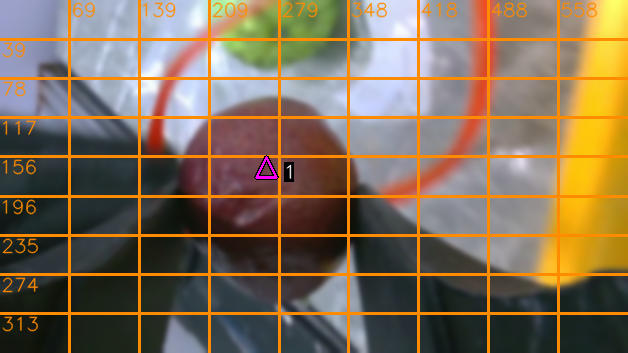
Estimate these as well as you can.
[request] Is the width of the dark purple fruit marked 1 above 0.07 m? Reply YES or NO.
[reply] NO.
